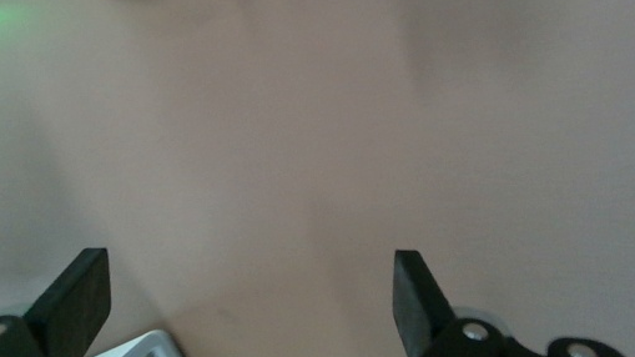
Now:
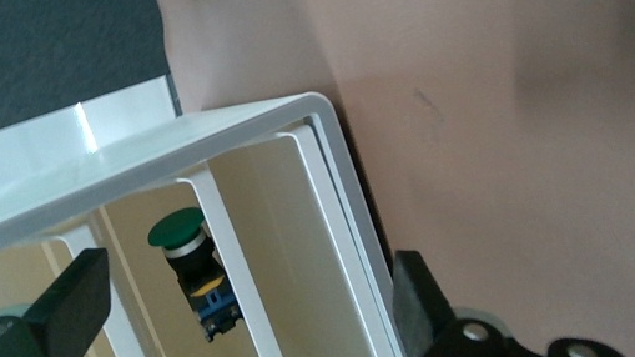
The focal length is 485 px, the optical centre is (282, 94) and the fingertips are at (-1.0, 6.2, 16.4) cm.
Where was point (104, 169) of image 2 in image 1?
out of view
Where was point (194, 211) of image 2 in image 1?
out of view
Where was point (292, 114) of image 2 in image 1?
[139, 353]
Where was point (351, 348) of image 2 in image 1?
out of view
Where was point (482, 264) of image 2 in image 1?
out of view
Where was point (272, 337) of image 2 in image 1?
out of view
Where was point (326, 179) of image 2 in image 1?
out of view
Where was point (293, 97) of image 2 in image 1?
[137, 340]
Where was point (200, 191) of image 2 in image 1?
out of view
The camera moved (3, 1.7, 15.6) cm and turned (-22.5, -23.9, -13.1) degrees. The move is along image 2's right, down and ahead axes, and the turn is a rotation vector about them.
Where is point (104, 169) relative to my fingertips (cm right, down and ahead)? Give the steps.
In image 1: out of view, so can't triangulate
Estimated depth: about 28.9 cm
Right of the camera = (x - centre x) * depth / focal length = (104 - 282) * 28.9 / 485 = -10.6 cm
Down from the camera = (y - centre y) * depth / focal length = (169 - 94) * 28.9 / 485 = 4.5 cm
From the fingertips = (right, down, depth) - fingertips = (-10.6, 4.5, 28.9) - (-1.0, 6.2, 16.4) = (-9.6, -1.7, 12.5) cm
Would closing now pinch that exact spot? no
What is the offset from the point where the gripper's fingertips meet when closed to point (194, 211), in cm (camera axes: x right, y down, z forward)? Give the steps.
In image 1: out of view, so can't triangulate
Estimated depth: about 30.6 cm
Right of the camera = (x - centre x) * depth / focal length = (194 - 282) * 30.6 / 485 = -5.6 cm
Down from the camera = (y - centre y) * depth / focal length = (211 - 94) * 30.6 / 485 = 7.4 cm
From the fingertips = (right, down, depth) - fingertips = (-5.6, 7.4, 30.6) - (-1.0, 6.2, 16.4) = (-4.6, 1.2, 14.2) cm
Would closing now pinch that exact spot? no
